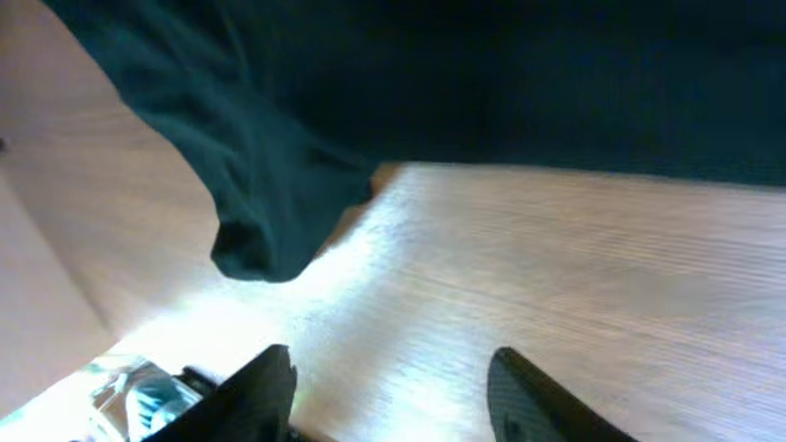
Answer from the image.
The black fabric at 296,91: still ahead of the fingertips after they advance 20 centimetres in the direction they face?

no

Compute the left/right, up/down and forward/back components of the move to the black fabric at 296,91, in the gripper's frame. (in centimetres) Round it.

4 centimetres left, 5 centimetres up, 10 centimetres forward

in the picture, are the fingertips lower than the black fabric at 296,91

yes

